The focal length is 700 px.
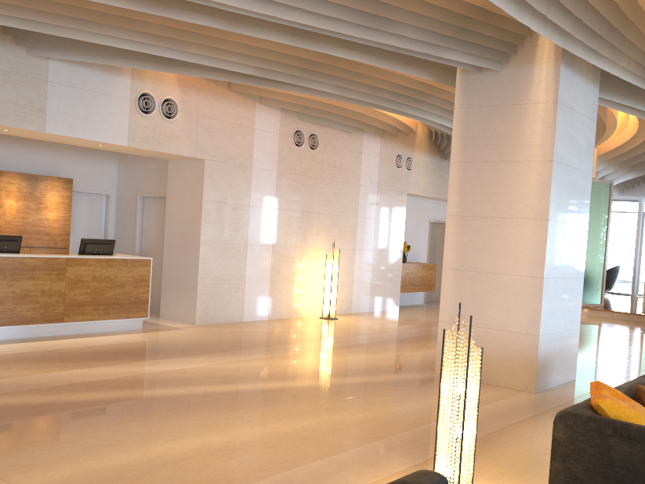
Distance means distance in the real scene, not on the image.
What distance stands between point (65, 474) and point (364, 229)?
10408 millimetres

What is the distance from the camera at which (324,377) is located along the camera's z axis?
753 cm

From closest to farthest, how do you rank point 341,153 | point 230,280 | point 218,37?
1. point 218,37
2. point 230,280
3. point 341,153

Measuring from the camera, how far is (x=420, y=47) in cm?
719

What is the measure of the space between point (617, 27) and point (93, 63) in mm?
6472

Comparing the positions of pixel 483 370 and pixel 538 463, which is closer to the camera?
pixel 538 463

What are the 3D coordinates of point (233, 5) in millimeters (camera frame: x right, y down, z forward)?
(-772, -2075, 6198)

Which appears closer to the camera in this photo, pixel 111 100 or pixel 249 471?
pixel 249 471

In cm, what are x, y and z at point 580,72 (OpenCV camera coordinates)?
(290, -190, 775)

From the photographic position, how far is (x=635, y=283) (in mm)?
22806

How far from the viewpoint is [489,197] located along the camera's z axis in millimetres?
7776

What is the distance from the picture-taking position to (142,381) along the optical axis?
684 centimetres

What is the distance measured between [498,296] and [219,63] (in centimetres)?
436

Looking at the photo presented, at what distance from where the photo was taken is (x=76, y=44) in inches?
344

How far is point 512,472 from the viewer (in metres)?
4.71

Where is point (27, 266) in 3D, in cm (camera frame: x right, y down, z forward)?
(-369, 31, 884)

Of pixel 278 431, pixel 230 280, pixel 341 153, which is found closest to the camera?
pixel 278 431

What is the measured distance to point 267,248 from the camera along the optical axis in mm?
12095

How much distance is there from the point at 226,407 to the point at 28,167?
7224mm

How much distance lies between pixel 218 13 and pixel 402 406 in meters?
4.17

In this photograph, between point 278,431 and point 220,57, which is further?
point 220,57

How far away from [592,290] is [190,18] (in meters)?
13.6

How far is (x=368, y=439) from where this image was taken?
530cm
